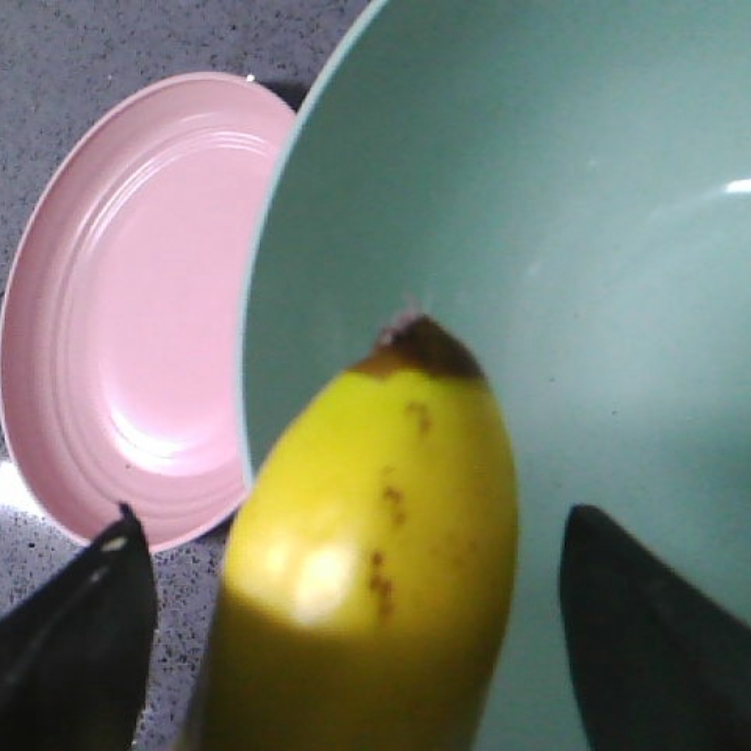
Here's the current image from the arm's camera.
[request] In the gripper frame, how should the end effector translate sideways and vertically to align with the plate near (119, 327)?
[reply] Move 10.2 cm left and 4.2 cm down.
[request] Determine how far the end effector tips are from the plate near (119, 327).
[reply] My estimate: 26.9 cm.
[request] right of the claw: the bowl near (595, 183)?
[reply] Yes.
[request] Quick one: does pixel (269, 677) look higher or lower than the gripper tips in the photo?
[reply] Pixel (269, 677) is lower in the photo.
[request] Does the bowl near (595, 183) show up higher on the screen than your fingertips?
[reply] Yes.
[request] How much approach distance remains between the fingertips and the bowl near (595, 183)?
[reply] Looks like 12.2 cm.
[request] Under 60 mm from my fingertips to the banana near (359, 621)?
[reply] Yes.
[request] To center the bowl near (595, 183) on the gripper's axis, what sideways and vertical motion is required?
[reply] Move the gripper 7.3 cm right and 4.1 cm up.
